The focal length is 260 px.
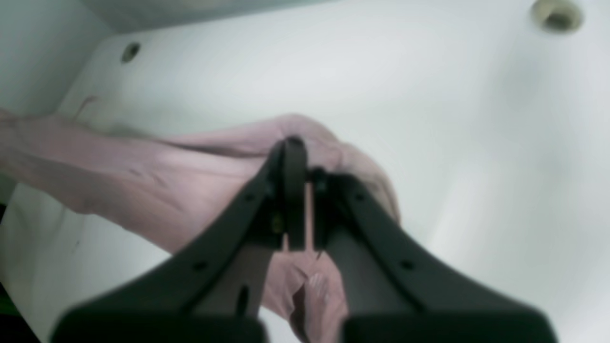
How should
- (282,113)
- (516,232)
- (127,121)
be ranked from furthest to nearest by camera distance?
(127,121)
(282,113)
(516,232)

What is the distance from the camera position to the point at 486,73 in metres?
0.317

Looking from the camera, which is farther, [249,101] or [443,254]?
[249,101]

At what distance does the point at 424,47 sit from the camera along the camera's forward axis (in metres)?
0.362

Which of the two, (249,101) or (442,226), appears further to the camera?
(249,101)

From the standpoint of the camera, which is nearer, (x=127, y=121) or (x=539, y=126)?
(x=539, y=126)

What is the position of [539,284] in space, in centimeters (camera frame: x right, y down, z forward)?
(21.1, 10.2, 23.3)

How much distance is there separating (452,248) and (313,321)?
0.168 metres

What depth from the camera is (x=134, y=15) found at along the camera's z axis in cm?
70.6

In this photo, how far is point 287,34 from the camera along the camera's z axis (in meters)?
0.479

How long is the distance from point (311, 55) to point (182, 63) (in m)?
0.315

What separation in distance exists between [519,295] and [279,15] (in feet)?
1.825

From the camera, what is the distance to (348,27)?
16.81 inches

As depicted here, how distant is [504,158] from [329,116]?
215mm

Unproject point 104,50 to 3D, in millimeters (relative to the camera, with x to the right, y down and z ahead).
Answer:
(-591, -357, 758)

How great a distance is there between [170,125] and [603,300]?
626 millimetres

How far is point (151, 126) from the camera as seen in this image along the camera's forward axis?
20.87 inches

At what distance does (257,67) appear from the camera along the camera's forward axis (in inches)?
18.77

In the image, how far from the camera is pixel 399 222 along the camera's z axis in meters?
0.290

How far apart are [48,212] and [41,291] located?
169mm

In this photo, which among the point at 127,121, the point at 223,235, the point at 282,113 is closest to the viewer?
the point at 223,235

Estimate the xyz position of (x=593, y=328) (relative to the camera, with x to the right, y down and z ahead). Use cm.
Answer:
(23.9, 13.1, 21.1)

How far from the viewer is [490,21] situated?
1.111ft
